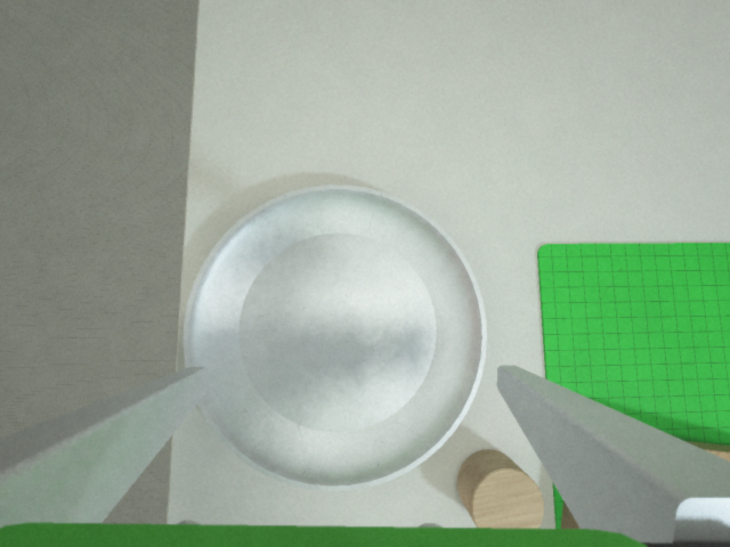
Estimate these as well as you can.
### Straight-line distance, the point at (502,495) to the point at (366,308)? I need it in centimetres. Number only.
14

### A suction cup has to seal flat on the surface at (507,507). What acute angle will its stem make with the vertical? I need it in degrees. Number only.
0

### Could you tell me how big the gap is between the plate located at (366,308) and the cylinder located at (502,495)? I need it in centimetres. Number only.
3

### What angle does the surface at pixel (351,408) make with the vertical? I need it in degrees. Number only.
90

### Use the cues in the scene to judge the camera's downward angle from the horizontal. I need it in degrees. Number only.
84

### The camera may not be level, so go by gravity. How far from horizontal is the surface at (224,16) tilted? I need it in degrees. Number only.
0

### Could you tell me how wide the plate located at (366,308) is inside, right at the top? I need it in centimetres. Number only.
20

